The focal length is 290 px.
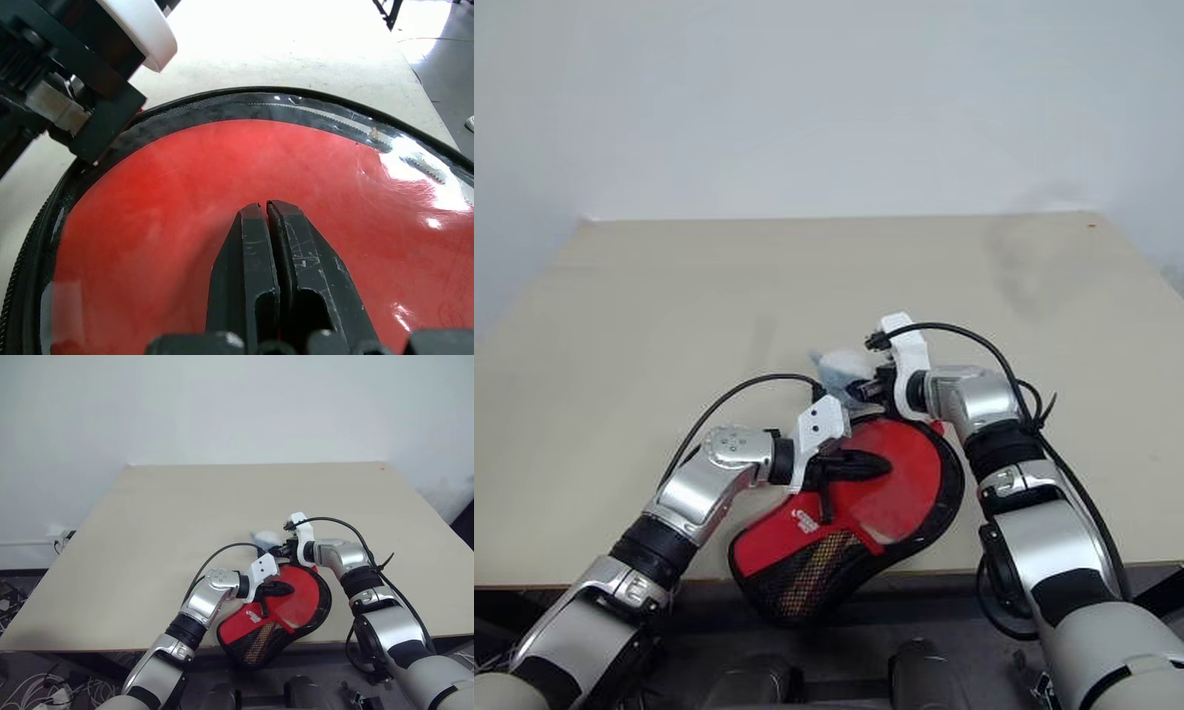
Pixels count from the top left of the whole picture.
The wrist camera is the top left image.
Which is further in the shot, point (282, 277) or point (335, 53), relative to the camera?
point (335, 53)

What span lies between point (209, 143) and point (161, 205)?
39mm

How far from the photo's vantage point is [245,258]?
0.066 metres

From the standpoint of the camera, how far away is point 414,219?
112mm

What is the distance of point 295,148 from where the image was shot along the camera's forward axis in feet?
0.446

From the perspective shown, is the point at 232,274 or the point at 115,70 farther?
the point at 115,70

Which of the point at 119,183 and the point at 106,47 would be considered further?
the point at 119,183

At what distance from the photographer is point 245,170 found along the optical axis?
0.126 m

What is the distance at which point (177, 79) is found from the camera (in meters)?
0.217

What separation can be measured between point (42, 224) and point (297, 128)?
116 millimetres

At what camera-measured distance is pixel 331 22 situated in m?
0.288

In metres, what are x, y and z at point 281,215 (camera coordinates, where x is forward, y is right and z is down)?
(0.084, 0.012, 0.011)

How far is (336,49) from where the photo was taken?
0.252 meters

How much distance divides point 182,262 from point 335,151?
0.085 m

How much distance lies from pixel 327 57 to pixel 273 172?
16.5 centimetres

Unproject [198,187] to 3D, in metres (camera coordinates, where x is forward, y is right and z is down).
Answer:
(0.119, -0.017, 0.003)

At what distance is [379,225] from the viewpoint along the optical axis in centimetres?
11.0

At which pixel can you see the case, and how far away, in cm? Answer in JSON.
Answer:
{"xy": [185, 193], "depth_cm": 11.7}
